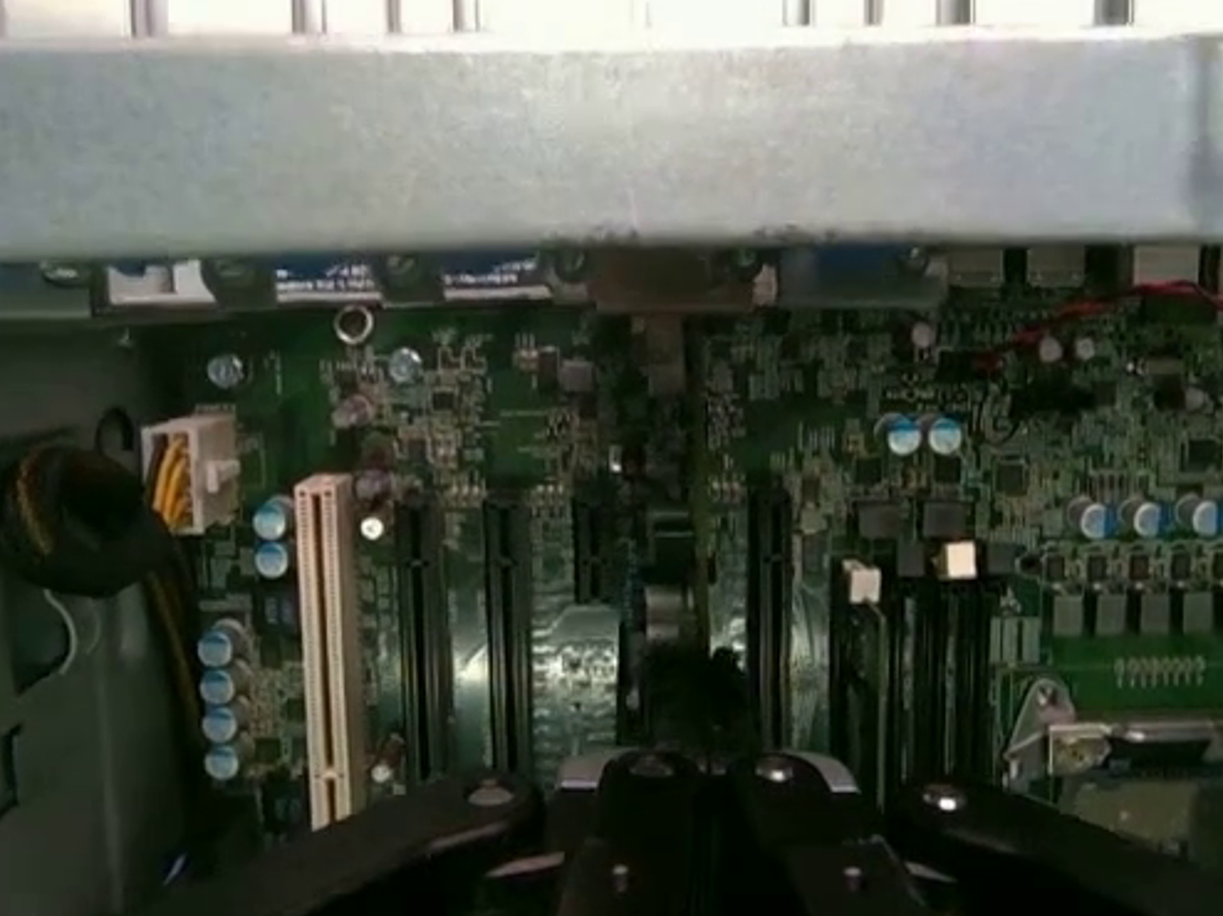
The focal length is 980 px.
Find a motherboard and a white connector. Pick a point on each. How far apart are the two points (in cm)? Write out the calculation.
Motherboard: pixel (1026, 528), depth ≈ 23.1 cm
White connector: pixel (206, 434), depth ≈ 21.0 cm
Offset across the image ≈ 18.7 cm
Depth offset = 23.1 - 21.0 = 2.1 cm
Straight-line distance = √(offset across the image² + depth offset²) = √(18.7² + 2.1²) = 18.8 cm
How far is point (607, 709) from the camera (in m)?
0.233
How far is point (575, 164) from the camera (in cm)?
7.4
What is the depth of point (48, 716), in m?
0.185
